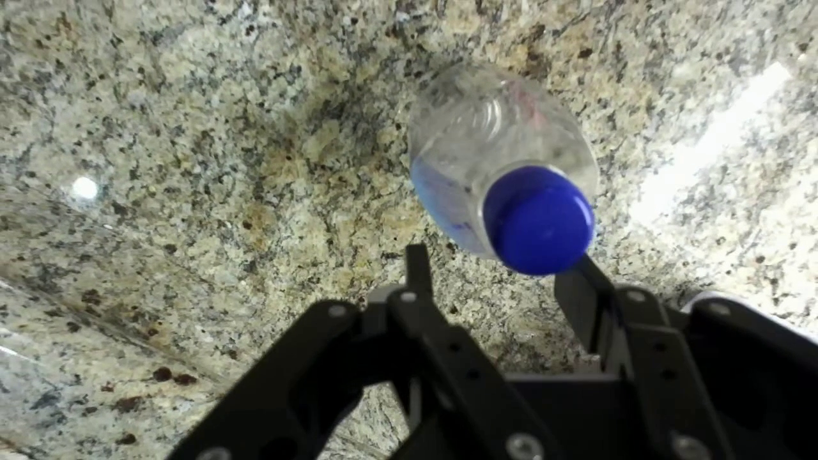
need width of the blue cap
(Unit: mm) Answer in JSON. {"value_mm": 29}
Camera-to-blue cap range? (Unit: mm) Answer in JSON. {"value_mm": 131}
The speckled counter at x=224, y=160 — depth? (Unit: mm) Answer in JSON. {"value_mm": 305}
